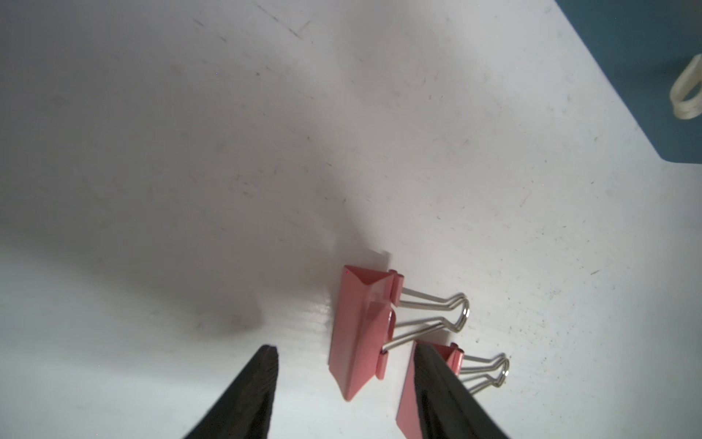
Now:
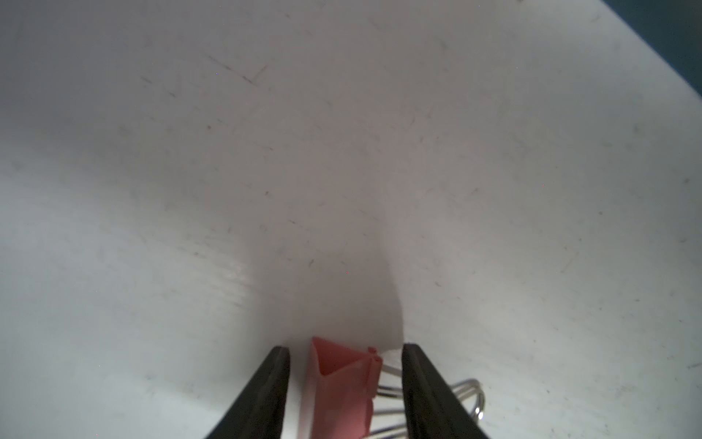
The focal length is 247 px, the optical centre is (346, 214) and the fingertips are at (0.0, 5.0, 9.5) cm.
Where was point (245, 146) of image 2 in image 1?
[291, 94]
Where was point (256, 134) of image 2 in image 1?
[300, 83]
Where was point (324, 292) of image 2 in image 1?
[354, 226]
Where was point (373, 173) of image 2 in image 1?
[394, 124]
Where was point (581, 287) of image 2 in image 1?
[532, 218]
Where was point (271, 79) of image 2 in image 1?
[313, 33]
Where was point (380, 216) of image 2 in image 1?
[398, 161]
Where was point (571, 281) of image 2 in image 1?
[525, 213]
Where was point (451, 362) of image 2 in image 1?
[446, 280]
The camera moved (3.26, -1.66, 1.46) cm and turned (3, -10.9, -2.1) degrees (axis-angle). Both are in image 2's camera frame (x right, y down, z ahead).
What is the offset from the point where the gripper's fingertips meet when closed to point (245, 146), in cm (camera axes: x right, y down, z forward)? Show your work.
In image 1: (291, 94)
Lens distortion: small
Corrected for the turn = (291, 94) rotated by (-3, 10.9, 2.1) degrees = (344, 111)
Parallax in x = 344 - 245 = 99 px
Pixels from centre = 344 - 346 = -2 px
Depth = (focal length * move right - pixels from centre * move ahead) / parallax = (247 * 3.26 - (-2) * 1.46) / 99 = (805.22 - (-2.92)) / 99 = 808.14 / 99 = 8.2 cm
Right of the camera ≈ -3.3 cm
Down from the camera ≈ -2.1 cm
From the fingertips = (right, down, depth) - fingertips = (-3.3, -2.1, 8.2) - (0.0, 5.0, 9.5) = (-3.3, -7.1, -1.3) cm
If I closed now, would that point be between the fingertips? no
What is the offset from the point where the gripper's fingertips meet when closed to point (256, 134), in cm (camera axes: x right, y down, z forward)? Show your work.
In image 1: (300, 83)
Lens distortion: small
Corrected for the turn = (300, 83) rotated by (-3, 10.9, 2.1) degrees = (352, 100)
Parallax in x = 352 - 256 = 96 px
Pixels from centre = 352 - 346 = 6 px
Depth = (focal length * move right - pixels from centre * move ahead) / parallax = (247 * 3.26 - 6 * 1.46) / 96 = (805.22 - 8.76) / 96 = 796.46 / 96 = 8.3 cm
Right of the camera ≈ -3.0 cm
Down from the camera ≈ -2.5 cm
From the fingertips = (right, down, depth) - fingertips = (-3.0, -2.5, 8.3) - (0.0, 5.0, 9.5) = (-3.0, -7.5, -1.2) cm
If I closed now, would that point be between the fingertips? no
